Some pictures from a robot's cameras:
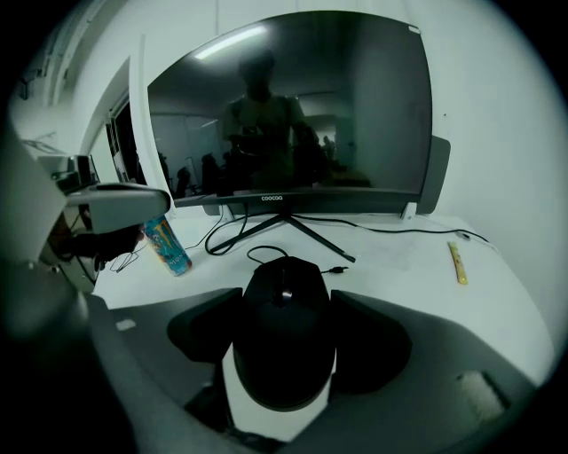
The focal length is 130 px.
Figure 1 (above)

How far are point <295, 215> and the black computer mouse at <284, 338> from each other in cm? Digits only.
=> 33.4
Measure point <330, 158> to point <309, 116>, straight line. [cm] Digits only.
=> 7.7
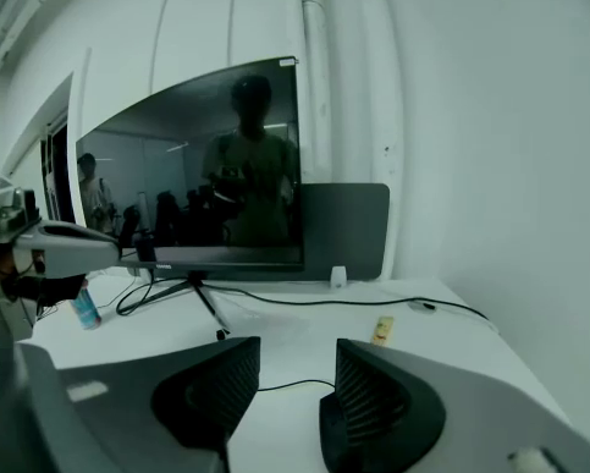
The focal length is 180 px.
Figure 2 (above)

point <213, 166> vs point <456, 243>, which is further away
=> point <456, 243>
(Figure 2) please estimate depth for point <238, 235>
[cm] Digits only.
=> 32.0
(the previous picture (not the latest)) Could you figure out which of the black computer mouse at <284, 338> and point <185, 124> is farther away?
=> point <185, 124>
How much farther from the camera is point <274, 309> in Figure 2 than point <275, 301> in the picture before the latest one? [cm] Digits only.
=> 28.8
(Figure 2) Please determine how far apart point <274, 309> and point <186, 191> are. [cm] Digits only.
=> 29.5
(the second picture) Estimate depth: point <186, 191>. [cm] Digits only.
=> 30.6
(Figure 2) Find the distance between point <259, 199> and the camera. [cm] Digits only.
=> 29.9
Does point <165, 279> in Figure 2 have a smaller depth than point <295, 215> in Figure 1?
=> no
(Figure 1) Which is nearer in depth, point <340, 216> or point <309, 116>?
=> point <309, 116>
